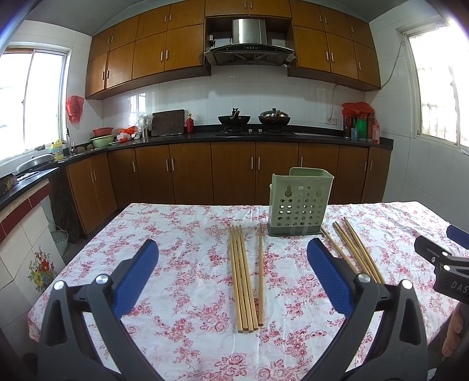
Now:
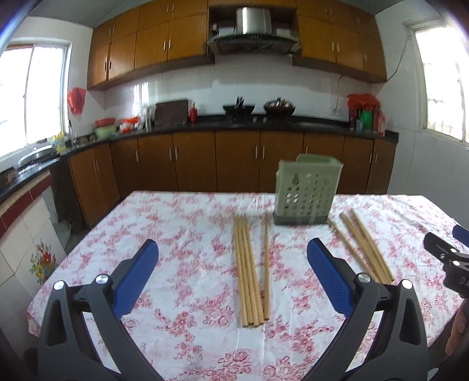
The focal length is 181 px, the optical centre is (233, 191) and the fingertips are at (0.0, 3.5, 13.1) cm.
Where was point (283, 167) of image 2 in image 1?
[276, 179]
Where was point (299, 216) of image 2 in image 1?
[292, 226]
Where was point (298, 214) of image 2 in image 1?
[291, 225]
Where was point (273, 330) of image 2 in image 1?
[267, 335]
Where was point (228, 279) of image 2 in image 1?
[224, 287]
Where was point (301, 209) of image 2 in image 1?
[294, 220]
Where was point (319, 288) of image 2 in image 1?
[312, 295]
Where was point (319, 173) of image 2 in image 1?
[311, 184]
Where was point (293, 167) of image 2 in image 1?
[286, 179]
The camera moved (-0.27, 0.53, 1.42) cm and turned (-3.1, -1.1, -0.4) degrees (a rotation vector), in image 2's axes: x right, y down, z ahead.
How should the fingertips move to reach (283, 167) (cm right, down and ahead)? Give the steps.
Same point in image 1: (276, 179)
Lens distortion: small
Without the rotation = (276, 179) rotated by (3.1, 1.1, 0.4) degrees = (280, 169)
Shift in x = 280 - 283 = -3 px, too small to triangulate
Depth ≈ 31.5 cm
Right of the camera ≈ 8.9 cm
Down from the camera ≈ -4.4 cm
Offset = (right, down, depth) - fingertips = (8.9, -4.4, 31.5) - (0.0, 3.5, 13.1) = (8.9, -7.9, 18.4) cm
Is that point where the fingertips would close? no
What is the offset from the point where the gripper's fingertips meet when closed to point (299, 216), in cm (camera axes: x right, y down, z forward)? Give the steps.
Same point in image 1: (292, 226)
Lens distortion: small
Without the rotation = (292, 226) rotated by (3.1, 1.1, 0.4) degrees = (295, 217)
Shift in x = 295 - 299 = -4 px, too small to triangulate
Depth ≈ 36.0 cm
Right of the camera ≈ 13.9 cm
Down from the camera ≈ 5.3 cm
Offset = (right, down, depth) - fingertips = (13.9, 5.3, 36.0) - (0.0, 3.5, 13.1) = (13.9, 1.8, 22.9) cm
Is that point where the fingertips would close? no
